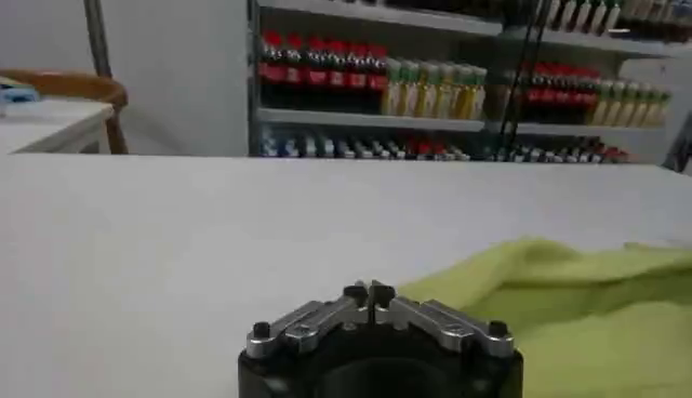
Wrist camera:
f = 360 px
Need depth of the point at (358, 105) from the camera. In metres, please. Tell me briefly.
Somewhere near 1.33m.
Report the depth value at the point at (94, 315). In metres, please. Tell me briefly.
0.24m.
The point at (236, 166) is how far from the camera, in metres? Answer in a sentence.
The camera is 0.52m from the point at (236, 166).
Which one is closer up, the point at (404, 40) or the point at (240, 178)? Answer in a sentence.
That's the point at (240, 178).
